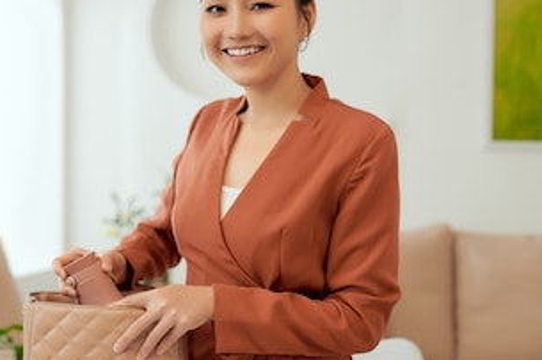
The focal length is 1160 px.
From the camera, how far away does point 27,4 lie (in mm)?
5142

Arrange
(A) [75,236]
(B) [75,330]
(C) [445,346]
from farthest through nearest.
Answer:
1. (A) [75,236]
2. (C) [445,346]
3. (B) [75,330]

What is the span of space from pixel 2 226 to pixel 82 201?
0.39 metres

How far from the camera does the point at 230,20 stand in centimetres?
160

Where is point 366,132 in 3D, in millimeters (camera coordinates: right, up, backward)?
(129, 65, -1574)

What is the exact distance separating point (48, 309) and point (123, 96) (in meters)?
3.79

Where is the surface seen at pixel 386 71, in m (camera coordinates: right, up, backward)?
(0.48, 0.45, -4.86)

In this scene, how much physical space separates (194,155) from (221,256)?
7.8 inches

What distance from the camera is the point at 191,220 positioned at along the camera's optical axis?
165 centimetres

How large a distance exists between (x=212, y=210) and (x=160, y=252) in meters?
0.21

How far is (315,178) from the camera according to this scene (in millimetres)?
1560

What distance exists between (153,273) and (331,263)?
33 cm

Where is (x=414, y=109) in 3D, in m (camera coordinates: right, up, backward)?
(0.59, 0.29, -4.85)

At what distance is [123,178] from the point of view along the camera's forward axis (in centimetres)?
521

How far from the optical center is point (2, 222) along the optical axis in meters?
5.06

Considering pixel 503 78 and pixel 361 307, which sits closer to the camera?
pixel 361 307

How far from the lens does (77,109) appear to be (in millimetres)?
5272

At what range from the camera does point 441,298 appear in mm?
4459

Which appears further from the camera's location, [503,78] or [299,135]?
[503,78]

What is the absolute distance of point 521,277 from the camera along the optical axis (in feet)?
14.5

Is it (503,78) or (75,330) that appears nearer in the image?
(75,330)

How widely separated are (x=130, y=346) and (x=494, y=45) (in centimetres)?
354

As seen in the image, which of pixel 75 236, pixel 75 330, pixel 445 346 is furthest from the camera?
pixel 75 236
